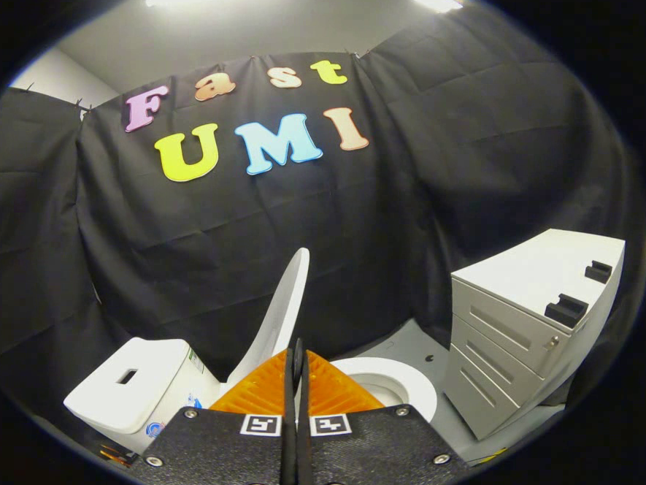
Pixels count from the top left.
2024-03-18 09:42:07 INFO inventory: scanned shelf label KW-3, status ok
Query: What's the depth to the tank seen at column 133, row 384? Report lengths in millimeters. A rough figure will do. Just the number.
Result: 246
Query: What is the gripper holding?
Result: Nothing.
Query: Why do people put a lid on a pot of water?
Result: A lid traps heat so the water boils faster.
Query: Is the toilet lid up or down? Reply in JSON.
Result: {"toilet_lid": "up"}
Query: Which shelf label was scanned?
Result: KW-3
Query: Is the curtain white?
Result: No, it's black.
